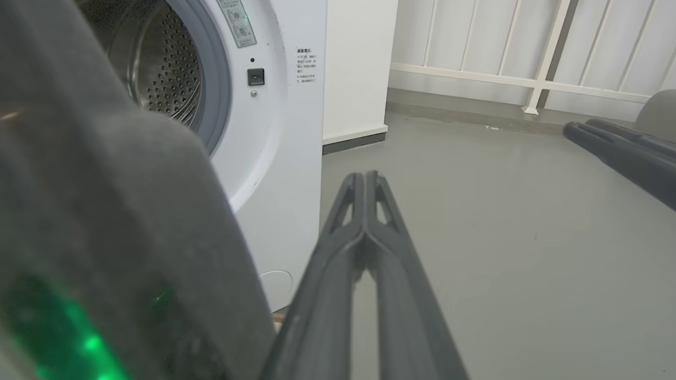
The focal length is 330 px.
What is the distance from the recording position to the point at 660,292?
29.20 inches

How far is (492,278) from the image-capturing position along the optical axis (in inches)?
30.89

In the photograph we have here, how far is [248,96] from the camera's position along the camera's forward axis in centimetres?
45.4

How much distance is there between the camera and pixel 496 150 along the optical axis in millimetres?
1332

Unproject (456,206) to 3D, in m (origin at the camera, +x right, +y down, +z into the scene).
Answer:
(0.368, 0.053, 1.017)

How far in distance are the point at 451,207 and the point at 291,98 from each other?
71.3 centimetres

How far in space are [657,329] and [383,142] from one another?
1.005 meters

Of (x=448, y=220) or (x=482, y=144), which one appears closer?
(x=448, y=220)

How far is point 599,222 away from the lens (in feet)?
3.157

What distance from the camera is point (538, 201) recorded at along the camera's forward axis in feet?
3.458

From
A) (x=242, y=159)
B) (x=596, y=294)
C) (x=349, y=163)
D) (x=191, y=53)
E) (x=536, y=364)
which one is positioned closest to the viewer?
(x=191, y=53)

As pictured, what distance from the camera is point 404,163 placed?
1.233m

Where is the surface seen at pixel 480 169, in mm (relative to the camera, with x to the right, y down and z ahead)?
(540, -77, 1223)

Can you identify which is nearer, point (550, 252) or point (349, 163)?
point (550, 252)

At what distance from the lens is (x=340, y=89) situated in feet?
3.939

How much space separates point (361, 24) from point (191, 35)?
0.845 m

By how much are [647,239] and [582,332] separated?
0.491m

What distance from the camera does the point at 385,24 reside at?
3.739 ft

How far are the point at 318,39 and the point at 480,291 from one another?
645 millimetres

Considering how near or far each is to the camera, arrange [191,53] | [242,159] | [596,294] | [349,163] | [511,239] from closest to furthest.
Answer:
[191,53] < [242,159] < [596,294] < [511,239] < [349,163]

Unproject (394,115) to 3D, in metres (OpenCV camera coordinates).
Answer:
(0.280, -0.369, 1.622)

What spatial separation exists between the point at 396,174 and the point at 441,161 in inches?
8.76

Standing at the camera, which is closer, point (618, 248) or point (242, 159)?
point (242, 159)
